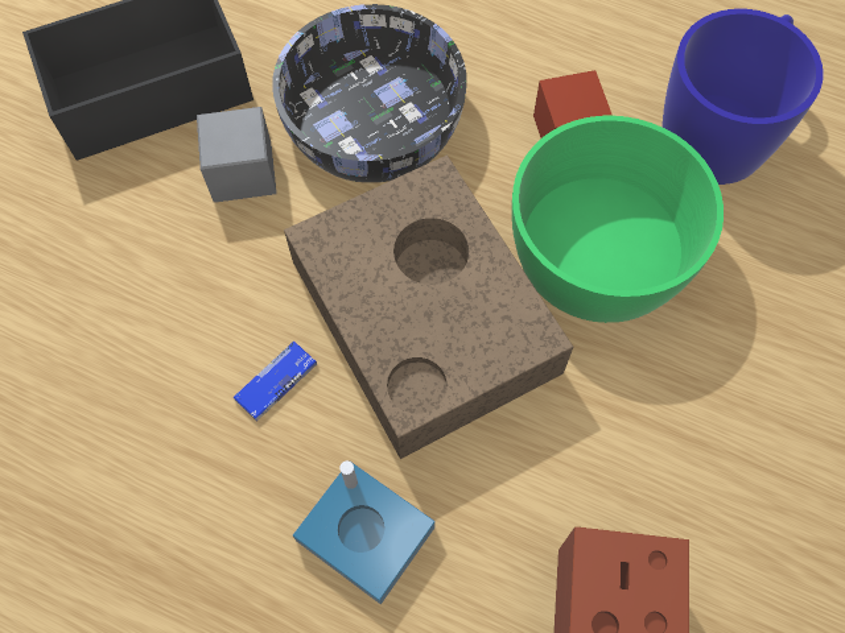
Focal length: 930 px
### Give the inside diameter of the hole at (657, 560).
about 0.010m

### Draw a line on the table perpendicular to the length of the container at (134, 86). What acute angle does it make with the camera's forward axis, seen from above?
about 23°

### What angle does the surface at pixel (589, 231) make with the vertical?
about 90°

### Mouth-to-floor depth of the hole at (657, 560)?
about 0.003m

